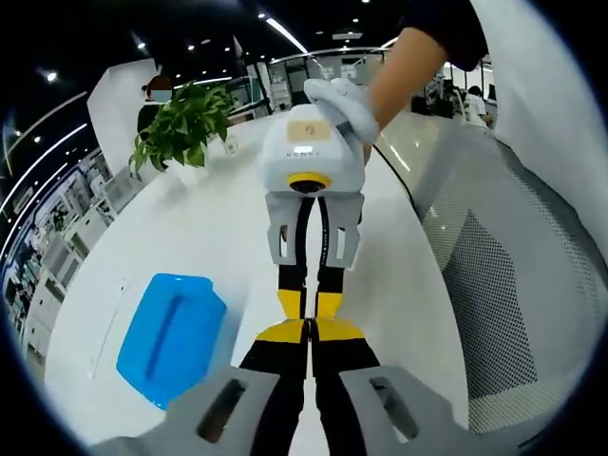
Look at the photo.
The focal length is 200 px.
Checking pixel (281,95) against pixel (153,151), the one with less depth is pixel (153,151).
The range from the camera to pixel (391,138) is three hundred one centimetres.
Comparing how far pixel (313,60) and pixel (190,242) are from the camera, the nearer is pixel (190,242).
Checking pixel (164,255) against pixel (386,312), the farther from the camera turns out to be pixel (164,255).
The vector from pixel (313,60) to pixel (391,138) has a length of three hundred forty-seven centimetres.
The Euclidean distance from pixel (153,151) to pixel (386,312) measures sixty-nine centimetres.
